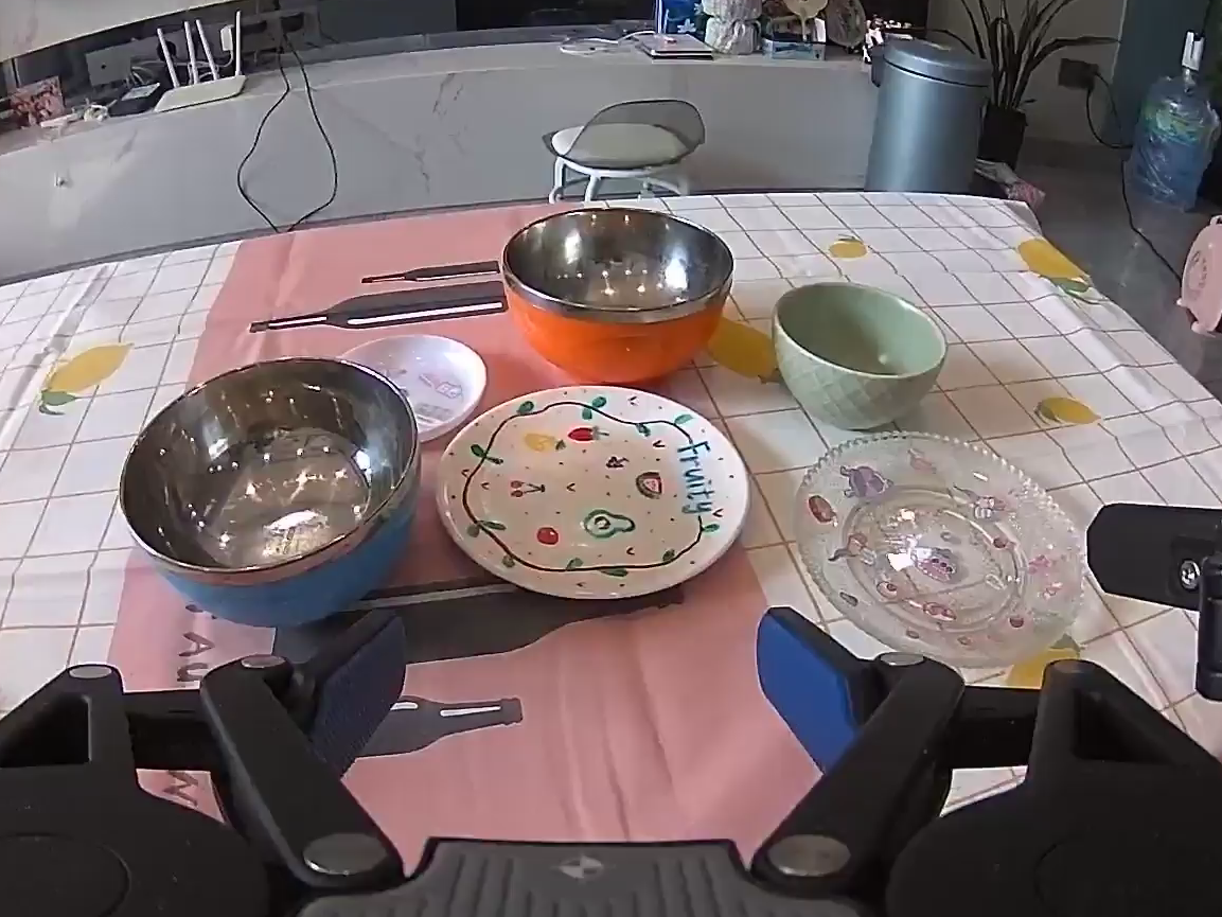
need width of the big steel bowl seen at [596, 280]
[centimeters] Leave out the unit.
11.3
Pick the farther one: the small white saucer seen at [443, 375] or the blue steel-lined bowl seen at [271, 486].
small white saucer
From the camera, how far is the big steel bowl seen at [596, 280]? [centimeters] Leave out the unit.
45.5
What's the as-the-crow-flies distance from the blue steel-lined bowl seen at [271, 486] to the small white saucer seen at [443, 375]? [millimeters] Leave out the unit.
149
